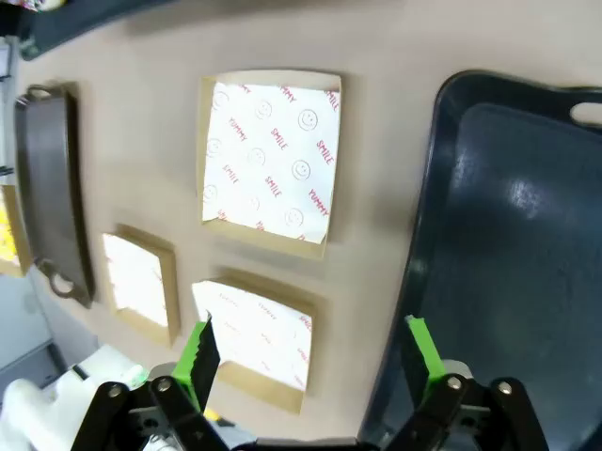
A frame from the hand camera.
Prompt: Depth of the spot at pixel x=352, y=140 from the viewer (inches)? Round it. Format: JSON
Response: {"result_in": 10}

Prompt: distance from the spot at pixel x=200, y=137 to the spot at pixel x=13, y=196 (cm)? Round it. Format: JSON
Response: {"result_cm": 34}

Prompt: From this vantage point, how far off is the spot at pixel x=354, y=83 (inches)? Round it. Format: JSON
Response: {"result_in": 10}

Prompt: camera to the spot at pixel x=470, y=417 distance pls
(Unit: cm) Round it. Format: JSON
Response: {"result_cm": 9}

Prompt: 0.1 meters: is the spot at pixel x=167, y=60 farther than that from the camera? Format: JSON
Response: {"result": true}

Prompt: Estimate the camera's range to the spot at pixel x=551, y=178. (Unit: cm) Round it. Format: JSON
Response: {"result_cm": 20}

